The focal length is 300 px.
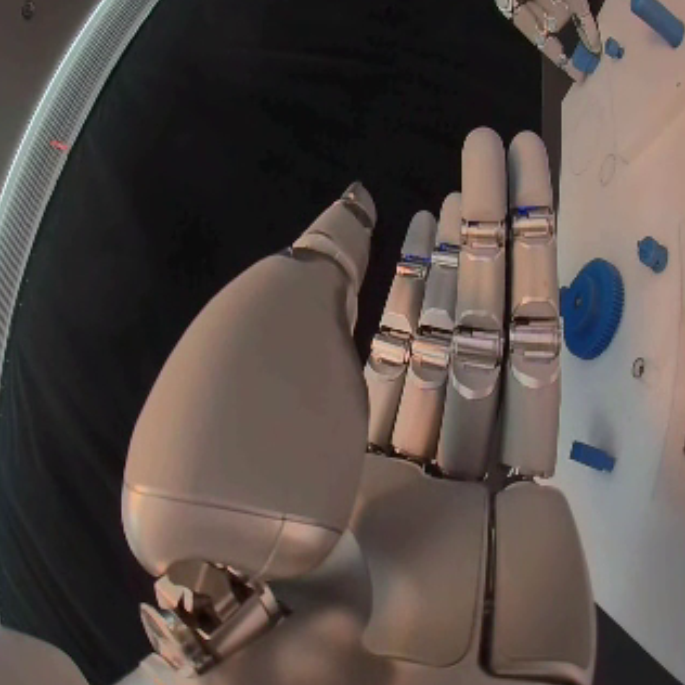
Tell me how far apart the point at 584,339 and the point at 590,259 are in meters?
0.067

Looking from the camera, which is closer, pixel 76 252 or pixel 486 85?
pixel 486 85

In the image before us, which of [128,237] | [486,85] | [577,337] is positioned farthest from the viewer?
[128,237]

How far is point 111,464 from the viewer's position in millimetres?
712

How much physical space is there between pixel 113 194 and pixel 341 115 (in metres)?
0.812

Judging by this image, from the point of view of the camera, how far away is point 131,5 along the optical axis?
2.462 ft

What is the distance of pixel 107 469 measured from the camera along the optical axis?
2.340 feet

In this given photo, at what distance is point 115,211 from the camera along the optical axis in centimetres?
76.4

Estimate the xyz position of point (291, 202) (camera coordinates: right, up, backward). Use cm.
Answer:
(-12.1, 26.4, -65.6)

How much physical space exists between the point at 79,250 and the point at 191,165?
55.3 centimetres

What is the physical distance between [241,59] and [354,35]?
36.5 cm

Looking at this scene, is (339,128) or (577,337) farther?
(339,128)

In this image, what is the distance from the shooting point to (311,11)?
66.9 centimetres

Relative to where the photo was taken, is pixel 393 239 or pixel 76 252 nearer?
pixel 393 239

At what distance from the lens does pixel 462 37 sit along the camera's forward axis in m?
0.587

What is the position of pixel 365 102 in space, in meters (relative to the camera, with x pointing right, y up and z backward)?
(0.061, 0.476, -0.631)

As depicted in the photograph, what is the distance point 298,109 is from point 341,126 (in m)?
0.134

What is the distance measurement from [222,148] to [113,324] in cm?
54.3

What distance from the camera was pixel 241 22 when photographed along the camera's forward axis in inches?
28.24

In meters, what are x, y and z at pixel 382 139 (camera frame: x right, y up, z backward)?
(0.098, 0.381, -0.621)

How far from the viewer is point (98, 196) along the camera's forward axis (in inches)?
30.93

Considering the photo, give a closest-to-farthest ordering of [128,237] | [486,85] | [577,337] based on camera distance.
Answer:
[577,337] → [486,85] → [128,237]

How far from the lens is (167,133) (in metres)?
0.742
